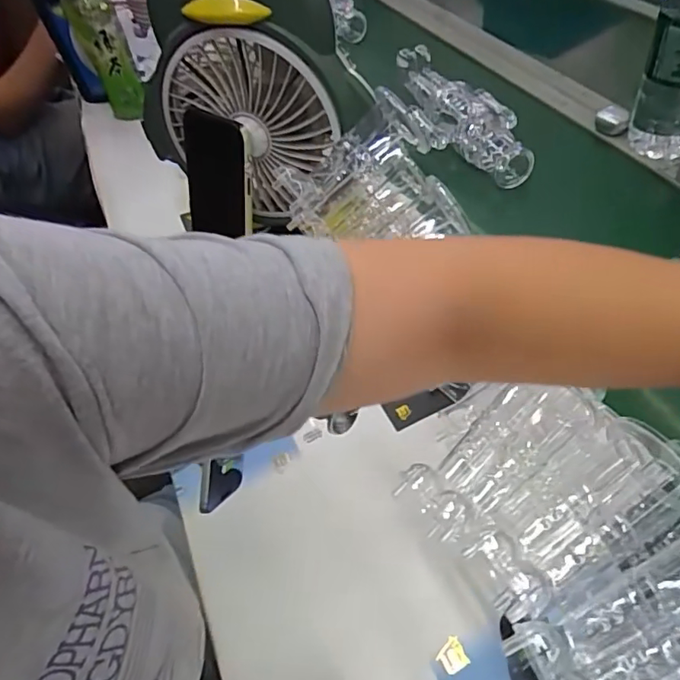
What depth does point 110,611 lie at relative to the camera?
0.25 meters

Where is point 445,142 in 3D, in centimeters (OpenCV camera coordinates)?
(14.6, -26.8, 70.6)

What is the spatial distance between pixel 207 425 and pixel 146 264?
0.247ft

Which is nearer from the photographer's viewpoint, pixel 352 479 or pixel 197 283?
pixel 197 283

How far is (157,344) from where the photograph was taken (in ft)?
0.70

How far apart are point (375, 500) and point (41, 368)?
0.28 metres

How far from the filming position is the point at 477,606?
0.34m

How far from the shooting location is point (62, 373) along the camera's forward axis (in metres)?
0.20

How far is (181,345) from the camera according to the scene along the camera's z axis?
218 mm

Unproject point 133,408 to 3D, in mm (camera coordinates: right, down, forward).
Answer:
(-78, 27, 221)

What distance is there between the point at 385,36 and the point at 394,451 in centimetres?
112.0

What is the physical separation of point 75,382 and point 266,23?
0.41m

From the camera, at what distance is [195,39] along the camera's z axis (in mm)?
521

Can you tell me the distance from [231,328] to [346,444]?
240 millimetres

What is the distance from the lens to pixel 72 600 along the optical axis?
0.23 metres

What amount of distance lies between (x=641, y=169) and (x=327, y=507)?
1.953ft

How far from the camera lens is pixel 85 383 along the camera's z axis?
0.674 feet

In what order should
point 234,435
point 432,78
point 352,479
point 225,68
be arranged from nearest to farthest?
point 234,435 → point 352,479 → point 225,68 → point 432,78

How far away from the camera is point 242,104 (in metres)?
0.56

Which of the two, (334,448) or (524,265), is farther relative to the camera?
(334,448)

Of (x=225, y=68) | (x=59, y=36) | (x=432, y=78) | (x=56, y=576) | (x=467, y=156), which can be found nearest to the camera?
(x=56, y=576)

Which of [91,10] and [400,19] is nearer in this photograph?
[91,10]

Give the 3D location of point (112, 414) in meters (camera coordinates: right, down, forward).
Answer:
(-0.085, 0.029, 0.218)
